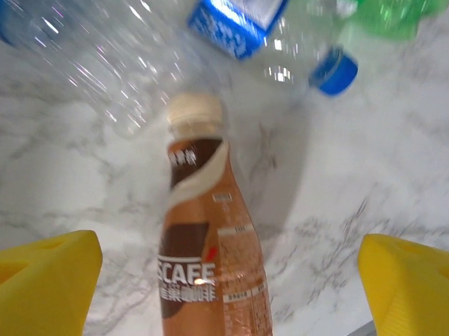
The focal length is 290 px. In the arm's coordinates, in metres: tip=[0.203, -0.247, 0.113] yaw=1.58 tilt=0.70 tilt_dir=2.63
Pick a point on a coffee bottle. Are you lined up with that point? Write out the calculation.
Coffee bottle: at (211, 272)
Where the gripper would land, going straight down: (189, 224)
Gap right in the picture ≈ 0.009 m
Gap up in the picture ≈ -0.022 m
Picture right, in the arm's axes = (cos(yaw), sin(yaw)) = (cos(1.58), sin(1.58)) = (-0.009, 1.000)
Picture up, in the arm's axes = (-sin(yaw), cos(yaw)) = (-1.000, -0.009)
Move = gap right * picture right + gap up * picture up = 0.009 * (-0.009, 1.000) + (-0.022) * (-1.000, -0.009) = (0.022, 0.009) m
Goal = tip + move = (0.203, -0.247) + (0.022, 0.009) = (0.225, -0.238) m
Distance to move = sqrt(0.022^2 + 0.009^2) = 0.024 m
Lined up (within 0.02 m)? 0.024 >= 0.02, so no
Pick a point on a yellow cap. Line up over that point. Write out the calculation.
Yellow cap: at (188, 106)
Where the gripper would land, going straight down: (189, 224)
Gap right in the picture ≈ 0.003 m
Gap up in the picture ≈ 0.063 m
Picture right, in the arm's axes = (cos(yaw), sin(yaw)) = (cos(1.58), sin(1.58)) = (-0.009, 1.000)
Picture up, in the arm's axes = (-sin(yaw), cos(yaw)) = (-1.000, -0.009)
Move = gap right * picture right + gap up * picture up = 0.003 * (-0.009, 1.000) + 0.063 * (-1.000, -0.009) = (-0.063, 0.002) m
Goal = tip + move = (0.203, -0.247) + (-0.063, 0.002) = (0.140, -0.245) m
Distance to move = sqrt((-0.063)^2 + 0.002^2) = 0.063 m
Lined up before moving (within 0.02 m)? 0.063 >= 0.02, so no
